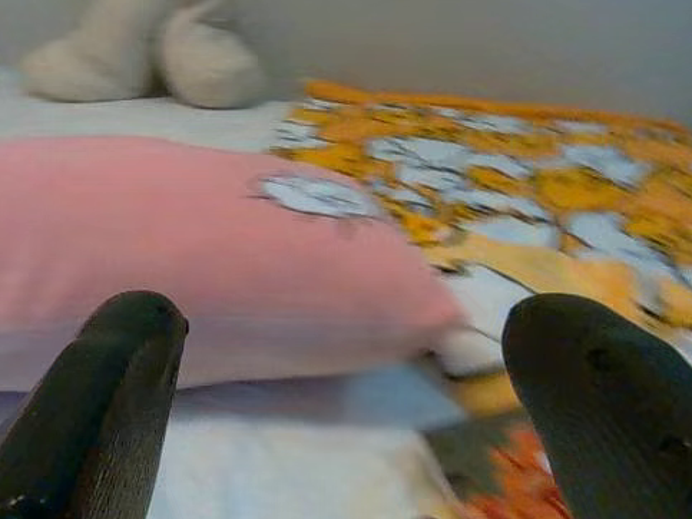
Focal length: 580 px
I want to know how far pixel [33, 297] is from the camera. 30.0 centimetres
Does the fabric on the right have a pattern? Yes, orange and white
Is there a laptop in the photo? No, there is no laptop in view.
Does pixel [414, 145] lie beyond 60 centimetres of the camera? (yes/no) Yes
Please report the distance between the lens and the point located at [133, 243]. 31.6 centimetres
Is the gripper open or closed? Open
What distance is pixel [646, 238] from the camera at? 66.4 centimetres
